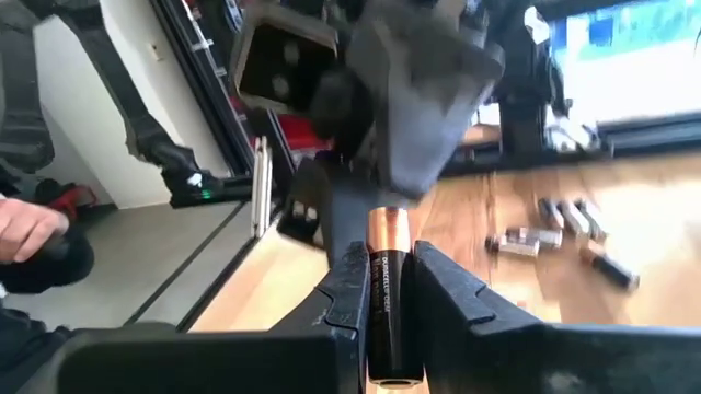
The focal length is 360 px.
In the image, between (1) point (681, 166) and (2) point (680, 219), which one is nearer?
(2) point (680, 219)

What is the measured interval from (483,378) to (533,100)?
0.430m

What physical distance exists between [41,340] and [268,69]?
23.09 inches

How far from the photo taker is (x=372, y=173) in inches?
7.06

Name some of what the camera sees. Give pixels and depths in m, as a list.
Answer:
- copper-and-black battery [386,287]: 0.093 m

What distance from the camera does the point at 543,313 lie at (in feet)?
0.906

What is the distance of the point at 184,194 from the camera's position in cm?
68.1

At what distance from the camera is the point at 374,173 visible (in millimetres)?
180

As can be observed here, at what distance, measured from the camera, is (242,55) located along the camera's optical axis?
0.167m

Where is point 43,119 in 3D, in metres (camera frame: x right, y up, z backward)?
(-0.434, 0.107, -0.485)

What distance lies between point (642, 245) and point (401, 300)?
1.038 ft

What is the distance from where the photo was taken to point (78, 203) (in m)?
3.438

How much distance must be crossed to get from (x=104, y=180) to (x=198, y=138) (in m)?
1.151

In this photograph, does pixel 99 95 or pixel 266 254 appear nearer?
pixel 266 254

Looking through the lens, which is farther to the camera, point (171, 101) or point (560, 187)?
point (171, 101)

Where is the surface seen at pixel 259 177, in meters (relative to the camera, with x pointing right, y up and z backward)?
(-0.146, 0.028, -0.531)

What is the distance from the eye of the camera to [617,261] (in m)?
0.287

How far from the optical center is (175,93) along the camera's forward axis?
2.605 m
